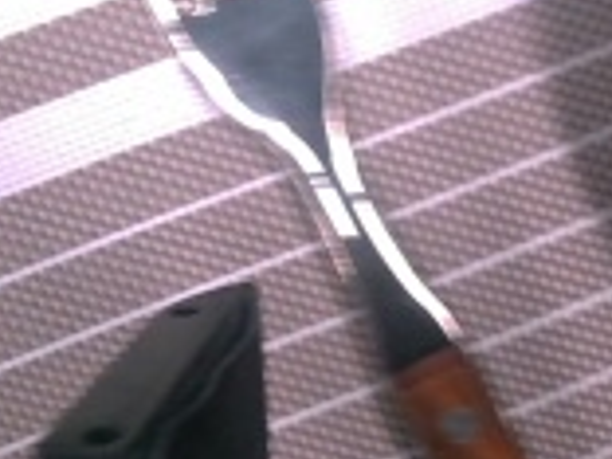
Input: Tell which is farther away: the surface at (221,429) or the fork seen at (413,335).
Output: the fork seen at (413,335)
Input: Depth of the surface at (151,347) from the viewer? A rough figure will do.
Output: 87 mm
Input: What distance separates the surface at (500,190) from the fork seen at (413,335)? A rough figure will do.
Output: 28 mm
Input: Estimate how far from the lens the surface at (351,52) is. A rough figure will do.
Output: 142 mm
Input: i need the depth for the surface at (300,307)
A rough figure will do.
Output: 145 mm
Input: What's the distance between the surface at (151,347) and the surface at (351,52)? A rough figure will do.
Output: 72 mm
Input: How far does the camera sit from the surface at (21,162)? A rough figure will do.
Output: 147 mm
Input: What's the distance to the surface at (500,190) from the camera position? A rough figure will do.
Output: 141 mm
